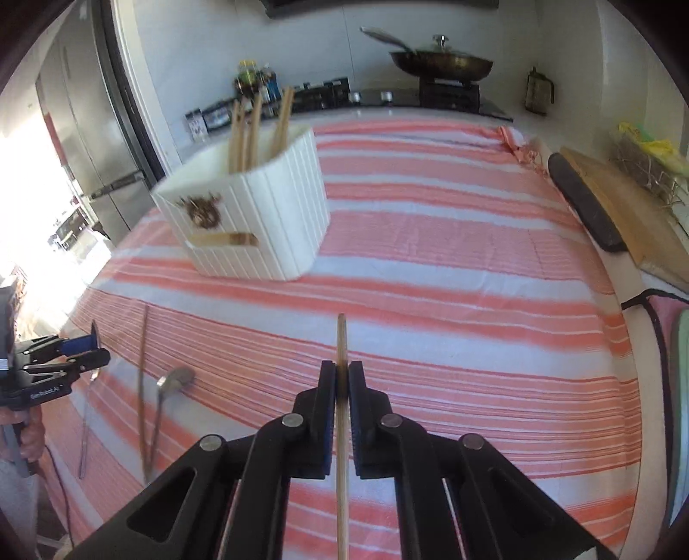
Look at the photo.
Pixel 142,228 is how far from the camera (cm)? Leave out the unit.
45.2
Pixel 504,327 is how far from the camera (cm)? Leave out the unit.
19.9
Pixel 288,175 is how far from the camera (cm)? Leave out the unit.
20.3
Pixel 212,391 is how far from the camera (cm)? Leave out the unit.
20.4
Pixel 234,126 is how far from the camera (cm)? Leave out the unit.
26.3
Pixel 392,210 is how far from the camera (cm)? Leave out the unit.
32.2
